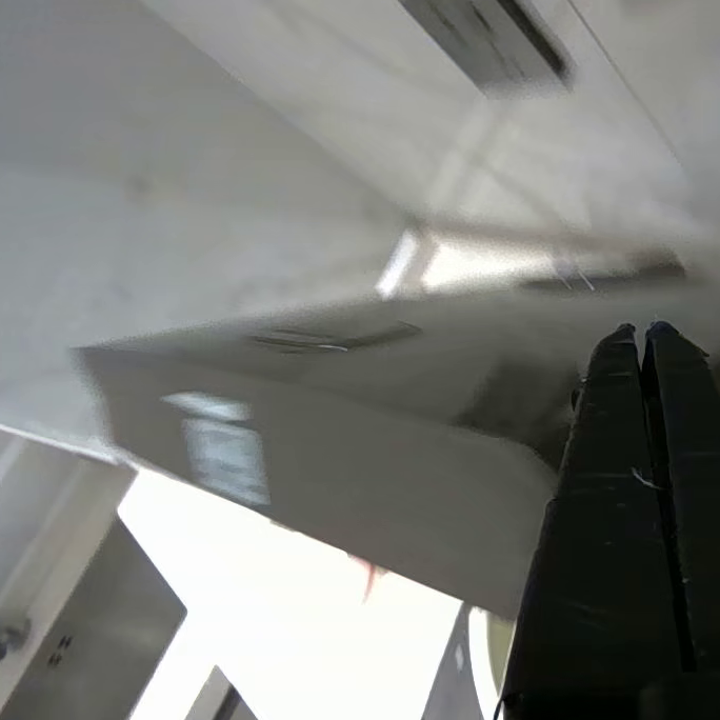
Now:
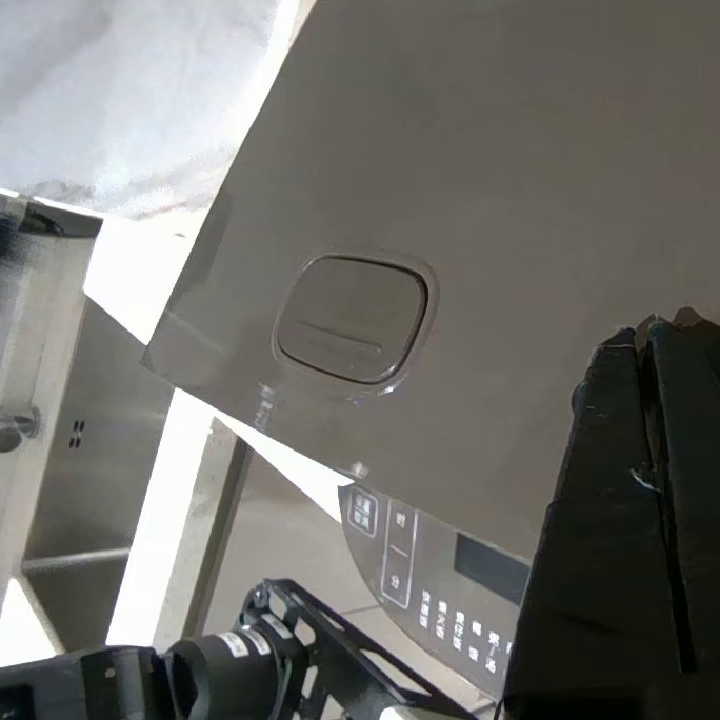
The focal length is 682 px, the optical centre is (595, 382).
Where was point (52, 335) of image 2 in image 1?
[71, 549]
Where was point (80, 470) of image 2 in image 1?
[52, 687]
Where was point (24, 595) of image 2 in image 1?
out of view
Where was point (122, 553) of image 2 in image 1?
out of view
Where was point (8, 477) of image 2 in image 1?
out of view
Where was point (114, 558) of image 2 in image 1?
out of view
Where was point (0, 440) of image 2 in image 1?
out of view
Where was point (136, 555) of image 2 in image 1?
out of view
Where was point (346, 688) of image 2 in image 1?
out of view
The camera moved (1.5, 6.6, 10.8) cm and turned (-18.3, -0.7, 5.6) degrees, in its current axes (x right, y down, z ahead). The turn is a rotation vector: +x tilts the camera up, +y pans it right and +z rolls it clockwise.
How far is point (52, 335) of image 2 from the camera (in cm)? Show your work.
Match in image 1: (71, 549)
Lens distortion: too large to triangulate
Depth by eye: about 104.1 cm
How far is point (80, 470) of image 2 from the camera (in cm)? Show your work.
Match in image 1: (52, 687)
Lens distortion: small
Without the rotation = (52, 687) rotated by (18.3, 0.7, -5.6) degrees = (133, 494)
Parallax in x = 133 - 80 = 53 px
Pixels from centre = 133 - 595 = -462 px
Depth = (focal length * move right - pixels from centre * move ahead) / parallax = (682 * 1.5 - (-462) * 10.8) / 53 = (1023 - (-4989.6)) / 53 = 6012.6 / 53 = 113.4 cm
